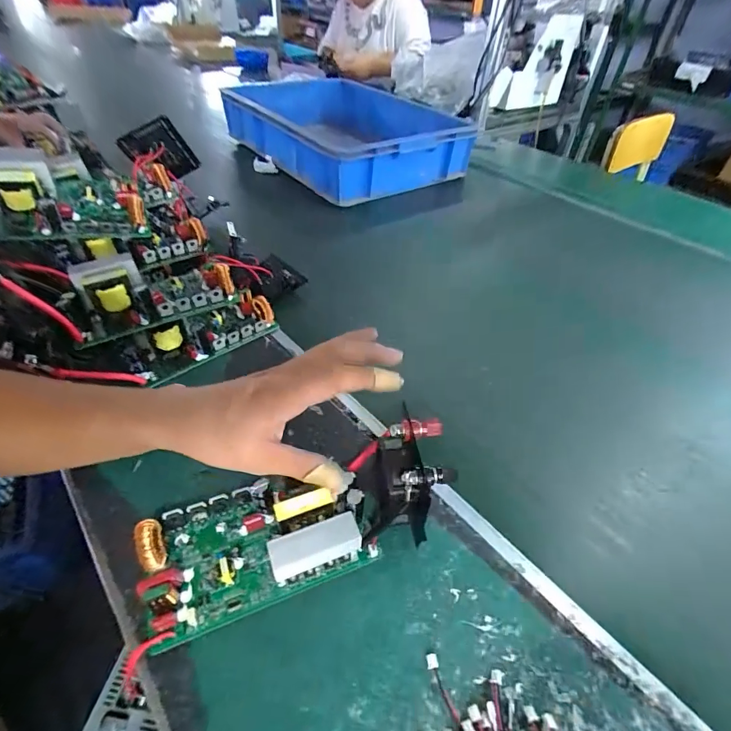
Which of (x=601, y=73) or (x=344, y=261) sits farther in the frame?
(x=601, y=73)

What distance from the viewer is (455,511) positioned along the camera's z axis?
1.313 feet

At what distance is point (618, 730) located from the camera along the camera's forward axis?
0.28m

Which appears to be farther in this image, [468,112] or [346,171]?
[468,112]

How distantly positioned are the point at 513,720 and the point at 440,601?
0.09 metres

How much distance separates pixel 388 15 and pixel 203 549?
8.223 ft

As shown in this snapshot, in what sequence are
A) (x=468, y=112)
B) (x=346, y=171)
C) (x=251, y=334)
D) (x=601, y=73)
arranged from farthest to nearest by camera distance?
(x=601, y=73)
(x=468, y=112)
(x=346, y=171)
(x=251, y=334)

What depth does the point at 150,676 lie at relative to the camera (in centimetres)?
29.8

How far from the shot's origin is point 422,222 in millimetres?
895

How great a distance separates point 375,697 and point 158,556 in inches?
7.67

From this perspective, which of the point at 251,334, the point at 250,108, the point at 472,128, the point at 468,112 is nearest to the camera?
the point at 251,334

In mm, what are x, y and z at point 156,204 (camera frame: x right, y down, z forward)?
(-323, -250, 641)

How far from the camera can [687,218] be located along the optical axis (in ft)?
3.45

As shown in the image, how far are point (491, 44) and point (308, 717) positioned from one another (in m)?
1.37

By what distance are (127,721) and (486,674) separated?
0.995 ft

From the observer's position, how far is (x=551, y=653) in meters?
0.32

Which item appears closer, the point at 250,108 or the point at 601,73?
the point at 250,108

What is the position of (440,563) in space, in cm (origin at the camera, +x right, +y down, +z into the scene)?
(6.5, 17.2, 36.0)

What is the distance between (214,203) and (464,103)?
0.92m

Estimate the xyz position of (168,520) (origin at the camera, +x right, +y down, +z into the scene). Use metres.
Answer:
(-0.176, 0.138, 0.368)

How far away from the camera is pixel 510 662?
0.31m

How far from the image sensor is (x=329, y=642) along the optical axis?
0.32 metres

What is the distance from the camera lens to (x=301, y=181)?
101.1cm
